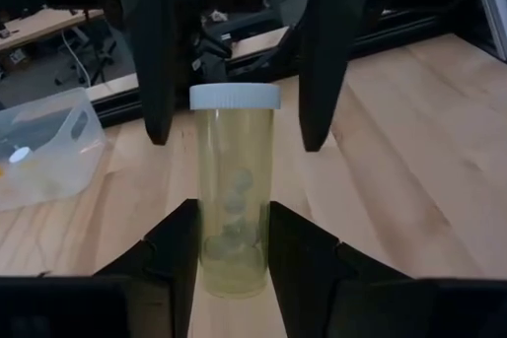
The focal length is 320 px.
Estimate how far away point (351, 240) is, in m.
0.248
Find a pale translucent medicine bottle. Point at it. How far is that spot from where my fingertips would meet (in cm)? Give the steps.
Where the fingertips would meet: at (236, 219), depth ≈ 11.0 cm
Pale translucent medicine bottle: at (233, 180), depth ≈ 9.2 cm
Forward = object depth − fingertip depth = 9.2 − 11.0 = -1.8 cm
Right of the fingertips ≈ -0.2 cm
Down from the fingertips ≈ -1.4 cm
Distance = √(forward² + right² + down²) = √((-1.8)² + (-0.2)² + (-1.4)²) = 2.3 cm
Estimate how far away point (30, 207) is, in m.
0.407
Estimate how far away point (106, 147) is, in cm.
46.0
